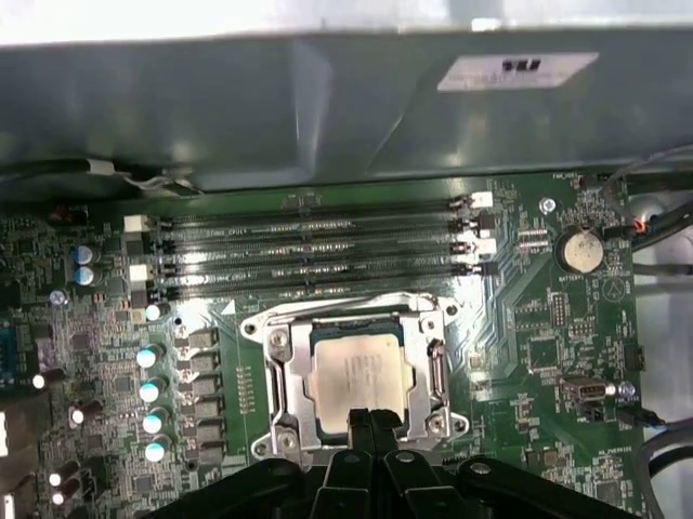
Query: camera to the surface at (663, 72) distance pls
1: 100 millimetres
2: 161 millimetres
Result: 1
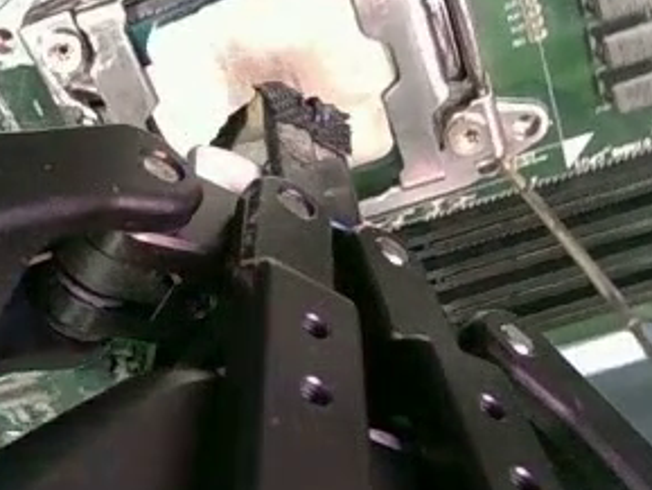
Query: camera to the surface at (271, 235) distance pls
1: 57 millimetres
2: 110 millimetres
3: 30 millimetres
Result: 2
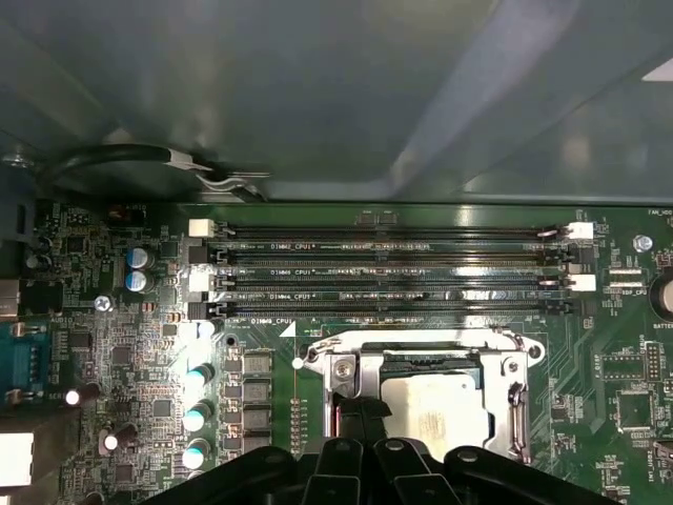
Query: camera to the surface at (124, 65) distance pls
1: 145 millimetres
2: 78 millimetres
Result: 2
